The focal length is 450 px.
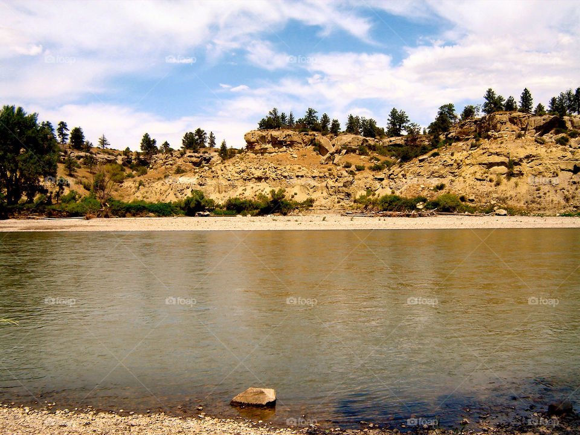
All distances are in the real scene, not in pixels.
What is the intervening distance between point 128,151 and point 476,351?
3053 inches

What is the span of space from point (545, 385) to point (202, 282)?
9581 mm

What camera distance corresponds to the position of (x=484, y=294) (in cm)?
1172

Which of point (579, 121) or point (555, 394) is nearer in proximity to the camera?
point (555, 394)

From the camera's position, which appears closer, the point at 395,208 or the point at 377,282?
the point at 377,282

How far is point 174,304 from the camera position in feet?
35.5

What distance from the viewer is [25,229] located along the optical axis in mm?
34094

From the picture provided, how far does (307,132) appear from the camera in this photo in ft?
222

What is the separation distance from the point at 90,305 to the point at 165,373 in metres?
5.14

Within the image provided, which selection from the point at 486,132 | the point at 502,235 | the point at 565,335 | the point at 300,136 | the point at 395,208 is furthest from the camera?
the point at 300,136

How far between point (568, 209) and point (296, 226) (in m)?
25.1

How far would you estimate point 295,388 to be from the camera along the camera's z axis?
5965 mm

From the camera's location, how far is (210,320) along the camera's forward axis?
9422 millimetres

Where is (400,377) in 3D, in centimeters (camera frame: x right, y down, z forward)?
(157, 227, 635)

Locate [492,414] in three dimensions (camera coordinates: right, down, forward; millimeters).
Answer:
(2364, 2308, 5238)

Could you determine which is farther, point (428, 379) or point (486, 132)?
point (486, 132)

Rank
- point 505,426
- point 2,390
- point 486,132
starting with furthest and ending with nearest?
point 486,132, point 2,390, point 505,426

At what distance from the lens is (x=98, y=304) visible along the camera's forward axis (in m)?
10.9

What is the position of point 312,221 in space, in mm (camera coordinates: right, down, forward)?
(1910, 331, 37750)

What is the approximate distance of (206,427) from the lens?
485cm

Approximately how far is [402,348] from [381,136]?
2767 inches

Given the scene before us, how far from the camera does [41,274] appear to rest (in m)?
14.8

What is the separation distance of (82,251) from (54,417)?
17.4m
